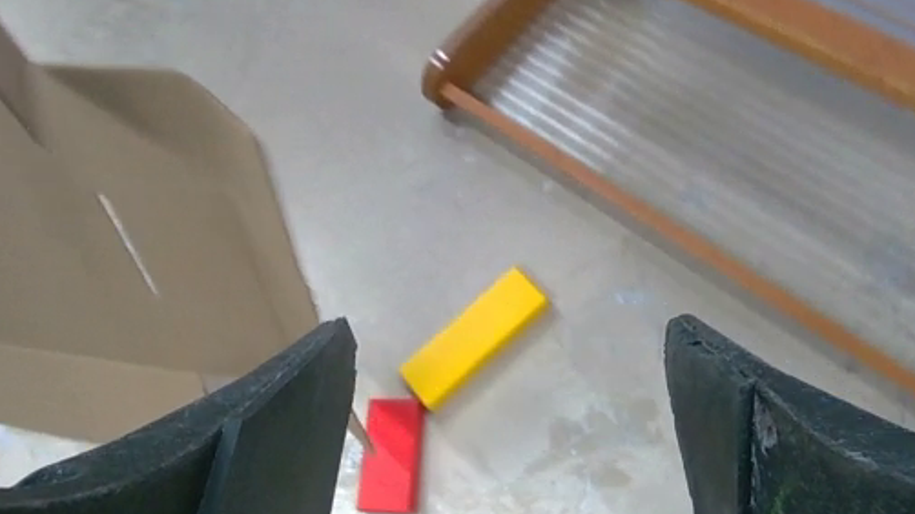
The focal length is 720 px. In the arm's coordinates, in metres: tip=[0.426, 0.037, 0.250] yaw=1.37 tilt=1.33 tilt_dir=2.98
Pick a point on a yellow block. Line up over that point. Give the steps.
Yellow block: pixel (513, 301)
Going straight down, the gripper lands at: (582, 482)
Gap right in the picture ≈ -0.032 m
Gap up in the picture ≈ 0.094 m
Picture right, in the arm's axes = (cos(yaw), sin(yaw)) = (cos(1.37), sin(1.37)) = (0.199, 0.980)
Picture up, in the arm's axes = (-sin(yaw), cos(yaw)) = (-0.980, 0.199)
Move = gap right * picture right + gap up * picture up = -0.032 * (0.199, 0.980) + 0.094 * (-0.980, 0.199) = (-0.098, -0.013) m
Goal = tip + move = (0.426, 0.037) + (-0.098, -0.013) = (0.328, 0.024) m
Distance to move = sqrt((-0.098)^2 + (-0.013)^2) = 0.099 m
Lined up before the move (within 0.02 m)? 0.099 >= 0.02, so no
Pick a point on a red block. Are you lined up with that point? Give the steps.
Red block: pixel (390, 472)
Going straight down, the gripper lands at: (582, 482)
Gap right in the picture ≈ -0.097 m
Gap up in the picture ≈ 0.006 m
Picture right, in the arm's axes = (cos(yaw), sin(yaw)) = (cos(1.37), sin(1.37)) = (0.199, 0.980)
Picture up, in the arm's axes = (-sin(yaw), cos(yaw)) = (-0.980, 0.199)
Move = gap right * picture right + gap up * picture up = -0.097 * (0.199, 0.980) + 0.006 * (-0.980, 0.199) = (-0.025, -0.094) m
Goal = tip + move = (0.426, 0.037) + (-0.025, -0.094) = (0.401, -0.057) m
Distance to move = sqrt((-0.025)^2 + (-0.094)^2) = 0.097 m
Lined up (within 0.02 m)? 0.097 >= 0.02, so no
